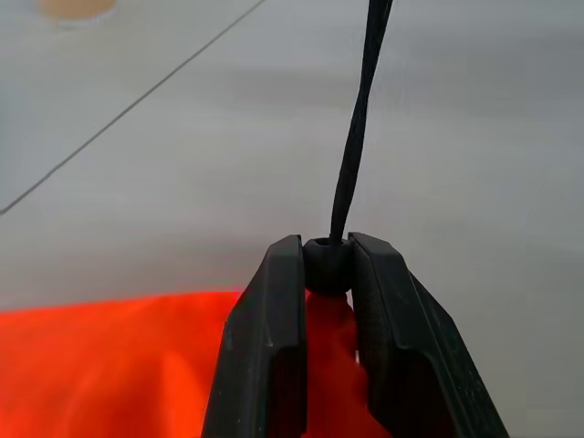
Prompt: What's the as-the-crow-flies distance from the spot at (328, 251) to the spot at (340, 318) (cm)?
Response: about 1.7 centimeters

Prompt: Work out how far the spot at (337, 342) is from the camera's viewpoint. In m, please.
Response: about 0.084 meters

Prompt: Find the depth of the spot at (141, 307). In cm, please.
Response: about 12.2 centimeters

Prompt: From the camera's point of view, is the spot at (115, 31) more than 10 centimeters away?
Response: yes

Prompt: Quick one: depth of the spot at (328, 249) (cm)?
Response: about 9.1 centimeters

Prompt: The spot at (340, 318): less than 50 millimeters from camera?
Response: no

